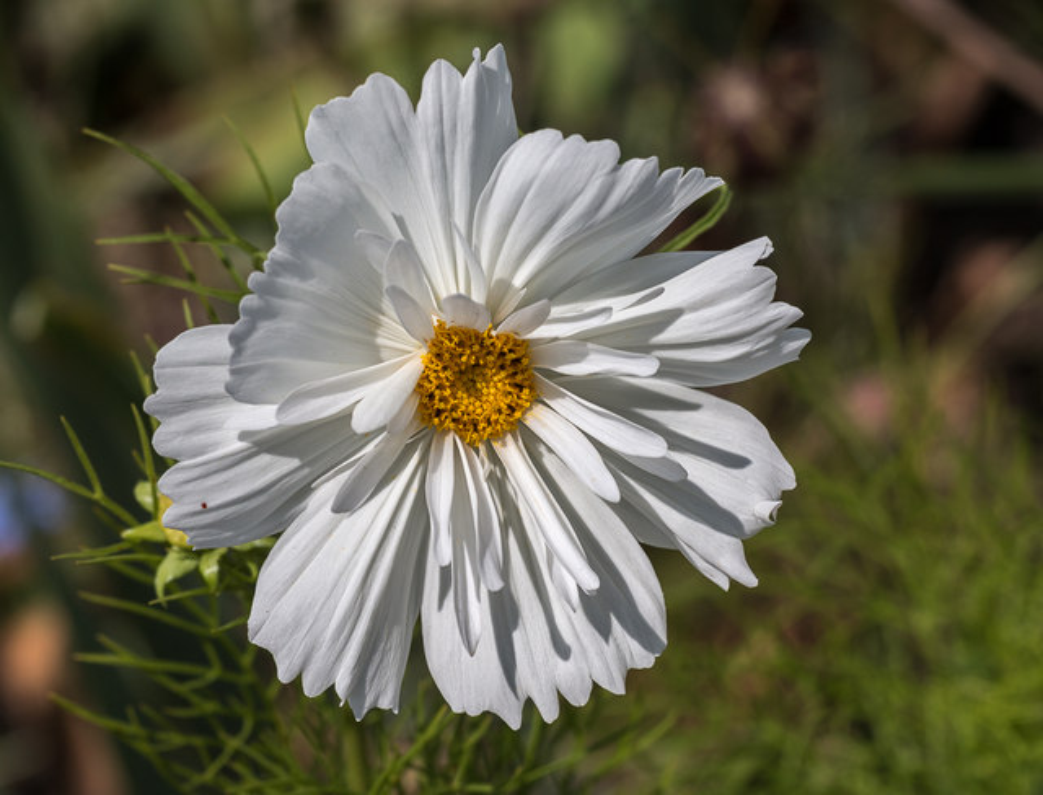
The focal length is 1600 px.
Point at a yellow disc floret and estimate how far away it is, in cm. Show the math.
Location: (475, 382)
Endpoints: (427, 351), (523, 414)
Apparent size = sqrt((523 - 427)**2 + (414 - 351)**2) = 115 px
Physical size ~ 1.4 cm
Depth = focal length * physical size / apparent size = 1600 * 1.4 / 115 = 19.5 cm
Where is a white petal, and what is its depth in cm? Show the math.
Location: (546, 619)
Endpoints: (442, 691), (644, 557)
Apparent size = sqrt((644 - 442)**2 + (691 - 557)**2) = 242 px
Physical size ~ 2.9 cm
Depth = focal length * physical size / apparent size = 1600 * 2.9 / 242 = 19.2 cm
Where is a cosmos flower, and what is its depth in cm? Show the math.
Location: (473, 404)
Endpoints: (380, 702), (561, 136)
Apparent size = sqrt((561 - 380)**2 + (702 - 136)**2) = 594 px
Physical size ~ 6.9 cm
Depth = focal length * physical size / apparent size = 1600 * 6.9 / 594 = 18.6 cm
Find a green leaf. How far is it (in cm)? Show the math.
Location: (178, 186)
Endpoints: (85, 129), (256, 250)
Apparent size = sqrt((256 - 85)**2 + (250 - 129)**2) = 209 px
Physical size ~ 2.7 cm
Depth = focal length * physical size / apparent size = 1600 * 2.7 / 209 = 20.7 cm
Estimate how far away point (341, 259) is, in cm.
17.9
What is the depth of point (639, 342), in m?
0.19
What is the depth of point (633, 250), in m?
0.18
